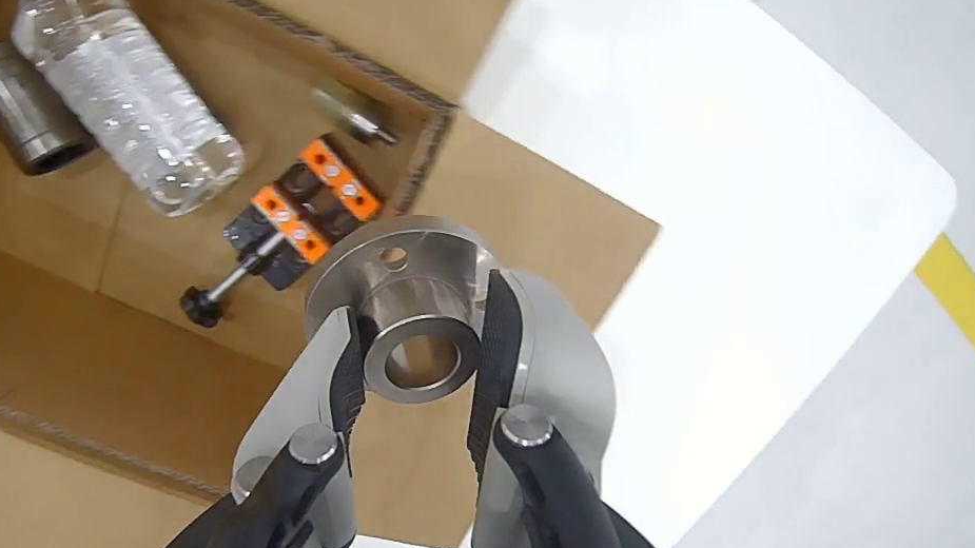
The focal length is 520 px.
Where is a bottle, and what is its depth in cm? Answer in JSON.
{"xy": [76, 28], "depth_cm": 28.7}
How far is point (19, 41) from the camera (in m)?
0.289
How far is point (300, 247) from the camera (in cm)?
35.1
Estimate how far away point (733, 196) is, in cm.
38.6
